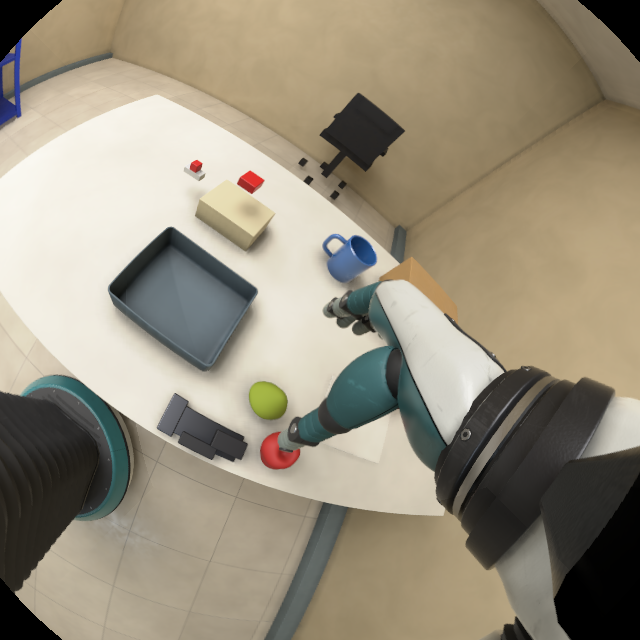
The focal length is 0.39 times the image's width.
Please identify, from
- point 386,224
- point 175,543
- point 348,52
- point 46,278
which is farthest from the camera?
point 386,224

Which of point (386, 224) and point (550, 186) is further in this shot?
point (386, 224)

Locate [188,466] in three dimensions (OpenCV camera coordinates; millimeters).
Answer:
(-577, 643, 847)

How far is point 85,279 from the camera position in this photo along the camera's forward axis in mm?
262

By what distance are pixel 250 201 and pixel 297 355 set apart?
12.36 inches

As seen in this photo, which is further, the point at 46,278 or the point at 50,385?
the point at 50,385

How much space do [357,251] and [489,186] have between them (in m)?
2.058

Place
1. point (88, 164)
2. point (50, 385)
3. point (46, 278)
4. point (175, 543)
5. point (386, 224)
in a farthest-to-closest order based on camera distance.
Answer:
point (386, 224)
point (175, 543)
point (50, 385)
point (88, 164)
point (46, 278)

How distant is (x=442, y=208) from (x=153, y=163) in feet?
8.382

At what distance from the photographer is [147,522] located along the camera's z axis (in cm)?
62.3

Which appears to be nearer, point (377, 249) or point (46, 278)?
point (46, 278)

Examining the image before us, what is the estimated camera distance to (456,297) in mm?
1402

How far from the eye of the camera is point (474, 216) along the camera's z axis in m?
1.637

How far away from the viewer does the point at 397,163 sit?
2.020m

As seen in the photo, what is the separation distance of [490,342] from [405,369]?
1.239 metres

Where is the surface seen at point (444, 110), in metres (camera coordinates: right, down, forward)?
(1.096, -1.844, 1.424)

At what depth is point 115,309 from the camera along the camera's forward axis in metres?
0.284

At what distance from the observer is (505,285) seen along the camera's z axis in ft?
3.580

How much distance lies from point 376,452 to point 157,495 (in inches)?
38.56

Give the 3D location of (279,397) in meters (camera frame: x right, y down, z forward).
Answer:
(-0.058, 0.111, 0.341)

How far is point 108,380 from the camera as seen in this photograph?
0.819ft

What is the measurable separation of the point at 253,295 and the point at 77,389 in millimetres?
800

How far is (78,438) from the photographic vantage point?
40.4 centimetres
